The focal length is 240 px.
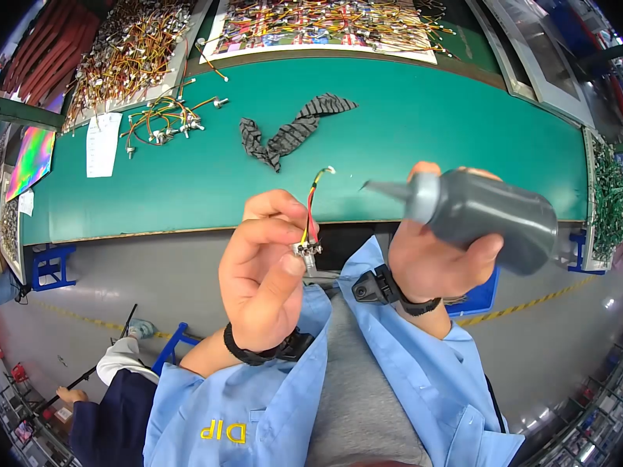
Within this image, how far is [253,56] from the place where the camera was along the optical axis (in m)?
0.344

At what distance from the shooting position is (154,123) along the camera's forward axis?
36.6 centimetres

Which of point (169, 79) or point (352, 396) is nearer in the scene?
point (352, 396)

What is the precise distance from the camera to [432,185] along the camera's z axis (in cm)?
11.4

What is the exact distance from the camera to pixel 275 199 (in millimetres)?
164

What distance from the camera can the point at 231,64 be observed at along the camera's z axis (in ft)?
1.132

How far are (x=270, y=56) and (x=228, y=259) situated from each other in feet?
1.262

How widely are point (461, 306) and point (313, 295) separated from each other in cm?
81.3

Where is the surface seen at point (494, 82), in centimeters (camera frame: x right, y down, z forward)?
(41.4, -35.2, 34.4)

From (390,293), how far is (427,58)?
0.451 metres

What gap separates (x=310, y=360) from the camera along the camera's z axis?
21.4 cm

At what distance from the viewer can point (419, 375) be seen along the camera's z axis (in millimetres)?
210

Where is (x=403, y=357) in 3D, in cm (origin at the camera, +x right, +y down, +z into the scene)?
(10.3, 13.9, 22.9)

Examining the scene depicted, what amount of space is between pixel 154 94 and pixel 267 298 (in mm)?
448

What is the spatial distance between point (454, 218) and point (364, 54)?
0.394 m

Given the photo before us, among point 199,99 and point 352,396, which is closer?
point 352,396

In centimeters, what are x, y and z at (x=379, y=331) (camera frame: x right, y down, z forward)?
(8.3, 11.9, 26.6)

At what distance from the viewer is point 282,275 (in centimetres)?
15.1

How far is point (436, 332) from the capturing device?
289mm

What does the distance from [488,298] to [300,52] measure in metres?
1.125
